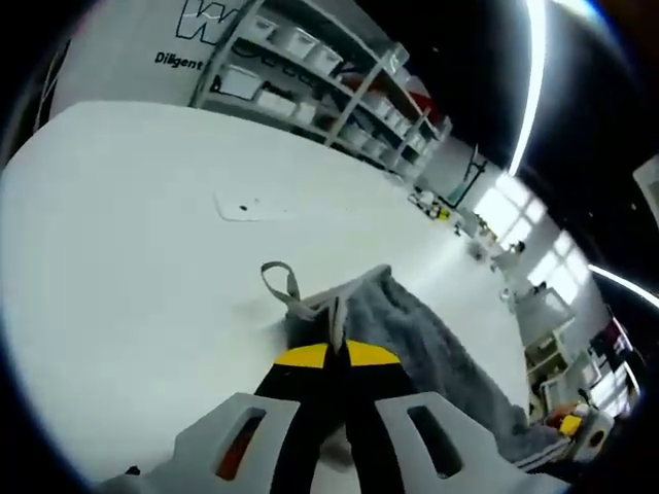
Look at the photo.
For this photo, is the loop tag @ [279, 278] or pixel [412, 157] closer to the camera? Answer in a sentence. Comparing how far the loop tag @ [279, 278] and pixel [412, 157] are from the camera, the nearer is the loop tag @ [279, 278].
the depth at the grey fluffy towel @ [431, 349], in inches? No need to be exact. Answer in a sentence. From the viewpoint of this photo, the grey fluffy towel @ [431, 349] is 7 inches away.
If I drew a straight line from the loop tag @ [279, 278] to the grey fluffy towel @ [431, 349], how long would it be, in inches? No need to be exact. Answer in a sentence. As the crow flies, the loop tag @ [279, 278] to the grey fluffy towel @ [431, 349] is 6 inches.
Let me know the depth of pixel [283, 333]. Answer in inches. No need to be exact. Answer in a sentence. Along the camera's viewing axis, pixel [283, 333] is 6 inches out.
